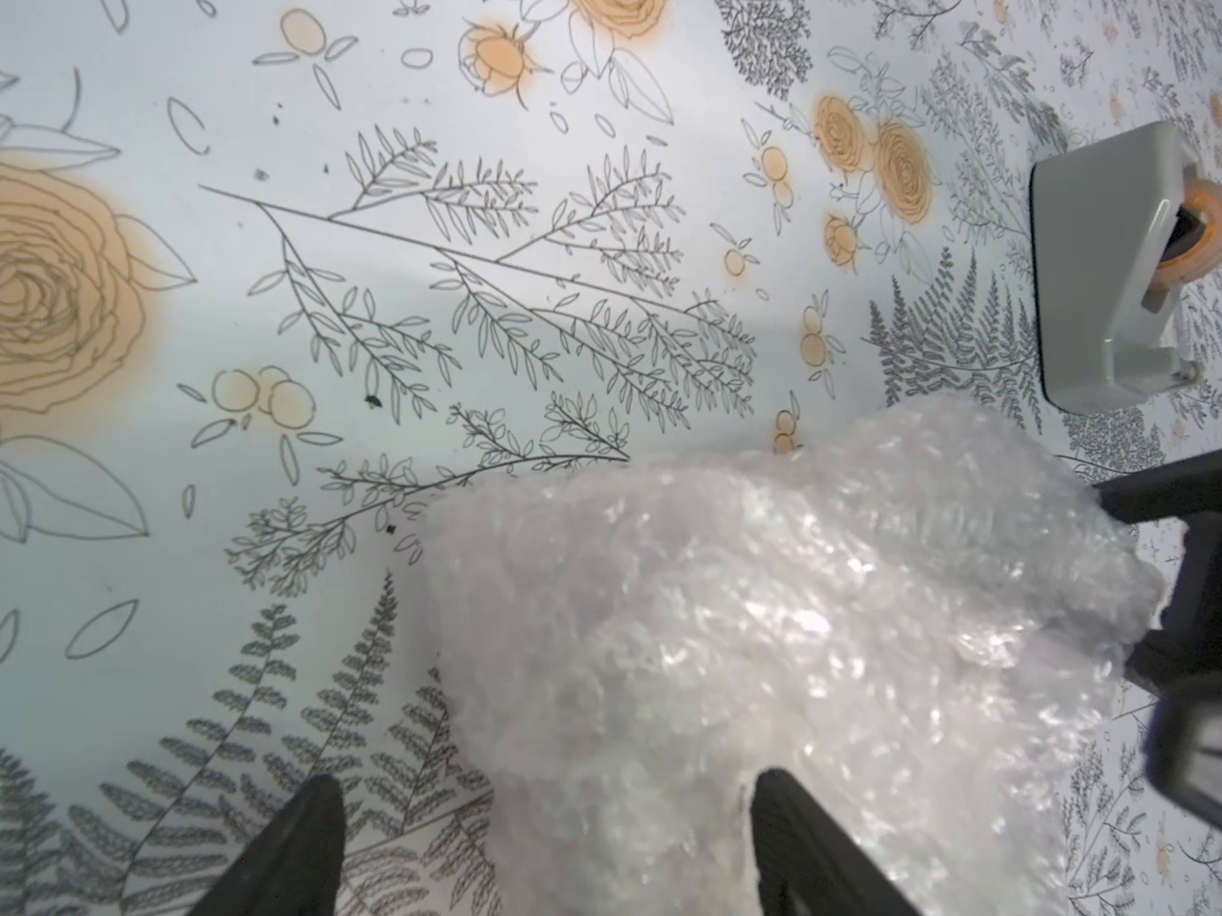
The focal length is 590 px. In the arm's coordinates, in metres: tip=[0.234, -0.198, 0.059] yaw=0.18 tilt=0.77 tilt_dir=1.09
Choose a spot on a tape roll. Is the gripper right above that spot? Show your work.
Tape roll: at (1210, 202)
Spot straight below the gripper: (442, 723)
Offset right in the picture ≈ 0.322 m
Offset up in the picture ≈ 0.173 m
Picture right, in the arm's axes = (cos(yaw), sin(yaw)) = (cos(0.18), sin(0.18)) = (0.984, 0.179)
Picture up, in the arm's axes = (-sin(yaw), cos(yaw)) = (-0.179, 0.984)
Move = offset right × picture right + offset up × picture up = 0.322 × (0.984, 0.179) + 0.173 × (-0.179, 0.984) = (0.286, 0.228) m
Goal = tip + move = (0.234, -0.198) + (0.286, 0.228) = (0.520, 0.030) m
Length of the move = √(0.286² + 0.228²) = 0.366 m
Lined up (within 0.02 m)? 0.366 ≥ 0.02, so no
